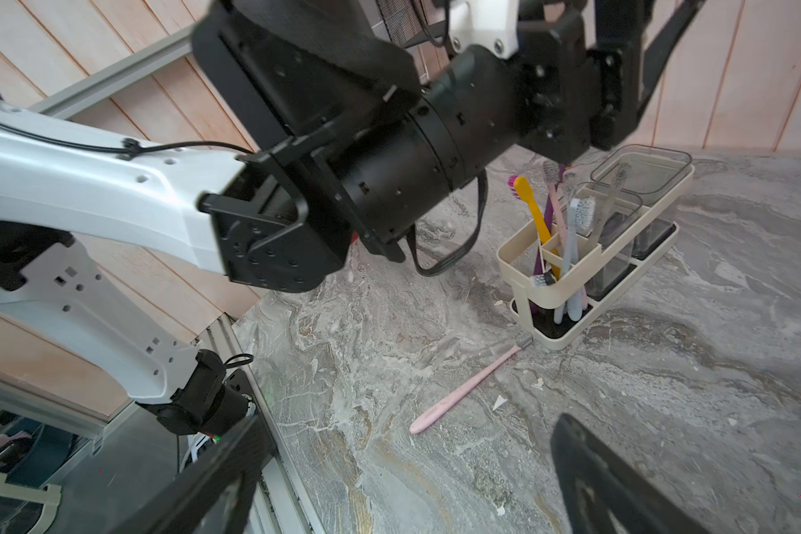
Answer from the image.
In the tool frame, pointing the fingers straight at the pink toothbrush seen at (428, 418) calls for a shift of 2.1 cm right and 23.5 cm down.
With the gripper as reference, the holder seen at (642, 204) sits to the right.
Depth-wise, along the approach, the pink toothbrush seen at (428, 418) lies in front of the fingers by 18.7 cm.
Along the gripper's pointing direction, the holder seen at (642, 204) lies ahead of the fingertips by 24.8 cm.
